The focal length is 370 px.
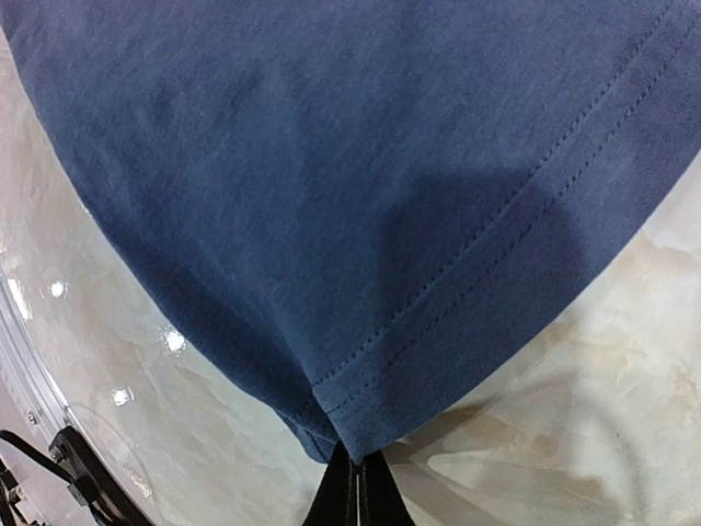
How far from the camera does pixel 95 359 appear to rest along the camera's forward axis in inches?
5.27

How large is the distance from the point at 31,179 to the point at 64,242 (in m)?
0.044

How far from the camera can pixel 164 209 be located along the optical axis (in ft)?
0.321

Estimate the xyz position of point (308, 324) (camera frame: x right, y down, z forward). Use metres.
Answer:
(-0.011, 0.015, 0.090)

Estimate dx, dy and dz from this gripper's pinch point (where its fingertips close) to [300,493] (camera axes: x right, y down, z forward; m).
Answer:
(-0.019, 0.025, 0.016)

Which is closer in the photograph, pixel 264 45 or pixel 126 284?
pixel 264 45

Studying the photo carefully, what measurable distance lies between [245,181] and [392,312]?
0.154 ft

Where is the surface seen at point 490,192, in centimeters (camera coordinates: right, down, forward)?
(2.8, -1.4, 7.2)

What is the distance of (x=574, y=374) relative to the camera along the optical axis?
0.072 meters

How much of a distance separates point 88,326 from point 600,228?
7.05 inches

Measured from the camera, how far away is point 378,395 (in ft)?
0.282

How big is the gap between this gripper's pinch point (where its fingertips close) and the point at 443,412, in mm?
28

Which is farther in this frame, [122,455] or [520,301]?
[122,455]

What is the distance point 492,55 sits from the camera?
0.065 metres

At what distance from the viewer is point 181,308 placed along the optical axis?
0.343 feet

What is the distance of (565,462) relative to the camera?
0.251 ft

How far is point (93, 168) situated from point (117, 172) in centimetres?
1.5

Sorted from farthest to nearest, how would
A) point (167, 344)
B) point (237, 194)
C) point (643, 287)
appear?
point (167, 344)
point (237, 194)
point (643, 287)

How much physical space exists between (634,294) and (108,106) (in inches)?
6.13

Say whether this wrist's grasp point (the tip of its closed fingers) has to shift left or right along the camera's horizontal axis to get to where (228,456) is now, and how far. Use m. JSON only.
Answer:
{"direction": "left", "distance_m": 0.045}

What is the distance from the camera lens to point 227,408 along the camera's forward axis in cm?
10.9

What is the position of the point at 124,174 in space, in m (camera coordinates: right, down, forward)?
(-0.072, -0.027, 0.101)

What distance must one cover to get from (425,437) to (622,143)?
0.274 feet

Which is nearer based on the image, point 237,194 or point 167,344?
point 237,194

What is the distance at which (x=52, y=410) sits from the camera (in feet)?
0.581

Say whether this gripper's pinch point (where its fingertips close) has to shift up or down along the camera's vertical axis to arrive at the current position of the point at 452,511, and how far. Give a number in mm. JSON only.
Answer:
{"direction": "down", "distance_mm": 21}

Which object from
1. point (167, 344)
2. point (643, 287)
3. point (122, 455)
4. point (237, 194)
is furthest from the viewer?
point (122, 455)
